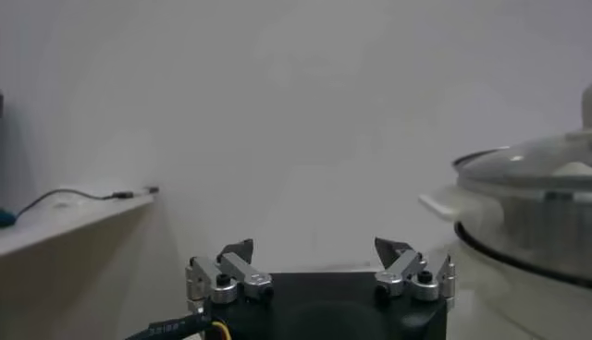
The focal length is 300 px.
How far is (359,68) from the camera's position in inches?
23.00

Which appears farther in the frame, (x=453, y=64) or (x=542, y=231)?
(x=453, y=64)

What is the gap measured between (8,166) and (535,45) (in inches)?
42.11

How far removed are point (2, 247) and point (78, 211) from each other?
16.6 centimetres

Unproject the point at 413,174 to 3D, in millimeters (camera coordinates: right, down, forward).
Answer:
(227, 2, 603)

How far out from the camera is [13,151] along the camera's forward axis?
61.9 centimetres

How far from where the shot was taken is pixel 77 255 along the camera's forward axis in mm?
633

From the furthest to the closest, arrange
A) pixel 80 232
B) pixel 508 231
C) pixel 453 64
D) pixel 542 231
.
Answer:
pixel 80 232
pixel 453 64
pixel 508 231
pixel 542 231

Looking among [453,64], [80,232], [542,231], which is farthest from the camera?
[80,232]

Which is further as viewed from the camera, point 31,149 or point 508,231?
point 31,149

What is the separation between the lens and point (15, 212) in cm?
62.9

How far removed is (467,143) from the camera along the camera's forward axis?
593 millimetres

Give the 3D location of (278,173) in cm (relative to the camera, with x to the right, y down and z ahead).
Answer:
(-4.0, 0.1, 61.1)

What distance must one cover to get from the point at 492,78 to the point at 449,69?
0.278 ft

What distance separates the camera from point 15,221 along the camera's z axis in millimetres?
416

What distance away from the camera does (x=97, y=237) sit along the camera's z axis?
2.063ft

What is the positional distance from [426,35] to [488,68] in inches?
5.32

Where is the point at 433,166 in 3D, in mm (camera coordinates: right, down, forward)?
(267, -12, 601)

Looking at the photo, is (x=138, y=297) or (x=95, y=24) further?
(x=138, y=297)

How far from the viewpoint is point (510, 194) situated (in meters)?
0.230

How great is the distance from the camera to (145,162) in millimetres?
615

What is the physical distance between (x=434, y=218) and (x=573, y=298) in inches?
16.38

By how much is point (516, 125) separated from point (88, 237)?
89.4 cm
